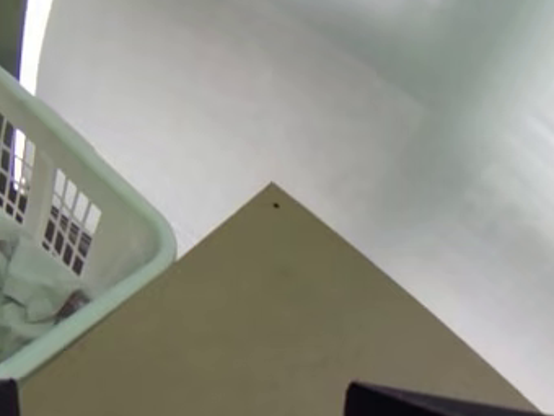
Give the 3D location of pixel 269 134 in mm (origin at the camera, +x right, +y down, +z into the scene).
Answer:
(-7, -85, 649)

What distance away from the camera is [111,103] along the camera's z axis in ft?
2.463

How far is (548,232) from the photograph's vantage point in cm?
52.8

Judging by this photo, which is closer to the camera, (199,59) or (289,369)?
(289,369)

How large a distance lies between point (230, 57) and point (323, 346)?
33.0cm

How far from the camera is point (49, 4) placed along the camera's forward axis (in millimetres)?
715

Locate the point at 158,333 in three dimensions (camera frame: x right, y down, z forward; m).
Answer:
(-0.095, 0.102, 0.443)

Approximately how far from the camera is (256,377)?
0.452 metres

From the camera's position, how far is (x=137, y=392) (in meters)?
0.402

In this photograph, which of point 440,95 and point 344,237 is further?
point 344,237

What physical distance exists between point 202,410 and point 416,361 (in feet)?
0.743

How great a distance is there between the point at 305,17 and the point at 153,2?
19.7 cm

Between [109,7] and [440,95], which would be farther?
[109,7]

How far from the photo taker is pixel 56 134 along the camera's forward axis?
0.563 metres

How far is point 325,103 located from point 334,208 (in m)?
0.127

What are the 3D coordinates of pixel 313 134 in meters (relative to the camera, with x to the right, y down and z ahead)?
(0.041, -0.081, 0.618)

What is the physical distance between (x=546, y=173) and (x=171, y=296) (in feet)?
1.222

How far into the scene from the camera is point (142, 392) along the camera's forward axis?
0.404m

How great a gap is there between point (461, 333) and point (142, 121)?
0.490m

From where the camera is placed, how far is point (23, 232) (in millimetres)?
639

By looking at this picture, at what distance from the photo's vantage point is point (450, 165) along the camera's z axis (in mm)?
554
